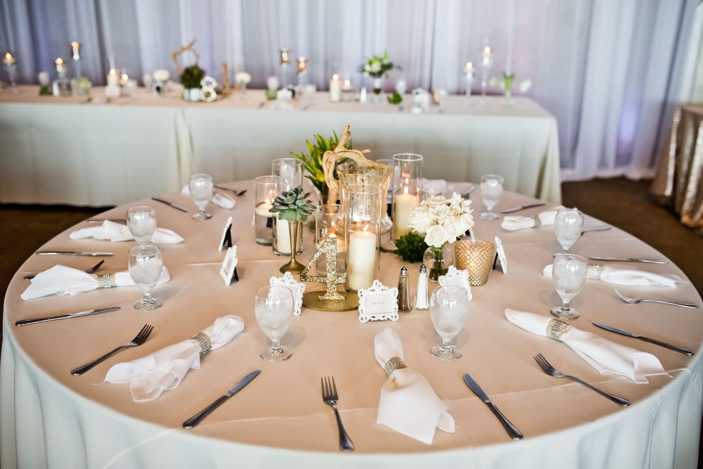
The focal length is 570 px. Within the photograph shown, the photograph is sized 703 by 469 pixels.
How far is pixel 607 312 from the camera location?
136 centimetres

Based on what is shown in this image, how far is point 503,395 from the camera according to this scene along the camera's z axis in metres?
1.04

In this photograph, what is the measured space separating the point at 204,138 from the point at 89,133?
0.78m

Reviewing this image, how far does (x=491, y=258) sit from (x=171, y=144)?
276 centimetres

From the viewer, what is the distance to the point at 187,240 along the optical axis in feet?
5.75

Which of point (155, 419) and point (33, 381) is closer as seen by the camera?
point (155, 419)

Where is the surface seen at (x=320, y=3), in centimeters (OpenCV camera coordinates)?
(-29, -212, 524)

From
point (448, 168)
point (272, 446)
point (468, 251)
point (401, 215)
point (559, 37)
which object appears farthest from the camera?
point (559, 37)

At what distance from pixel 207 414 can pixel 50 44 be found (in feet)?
18.8

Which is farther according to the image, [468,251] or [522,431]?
[468,251]

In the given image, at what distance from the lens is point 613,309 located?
54.4 inches

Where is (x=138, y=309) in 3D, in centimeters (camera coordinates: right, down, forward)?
(-50, 17, 133)

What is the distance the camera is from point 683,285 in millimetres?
1491

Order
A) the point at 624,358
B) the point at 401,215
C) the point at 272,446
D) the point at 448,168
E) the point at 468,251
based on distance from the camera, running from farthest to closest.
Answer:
1. the point at 448,168
2. the point at 401,215
3. the point at 468,251
4. the point at 624,358
5. the point at 272,446

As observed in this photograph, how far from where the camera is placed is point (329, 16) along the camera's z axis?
17.3 feet

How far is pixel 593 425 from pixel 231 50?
16.8ft

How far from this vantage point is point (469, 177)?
3648 mm

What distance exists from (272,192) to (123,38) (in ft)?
15.2

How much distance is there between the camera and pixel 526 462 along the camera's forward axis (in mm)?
943

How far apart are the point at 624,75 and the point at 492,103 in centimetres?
184

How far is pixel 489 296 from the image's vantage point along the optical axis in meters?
1.42

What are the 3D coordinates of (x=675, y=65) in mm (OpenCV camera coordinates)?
(2884, -1501, 5078)
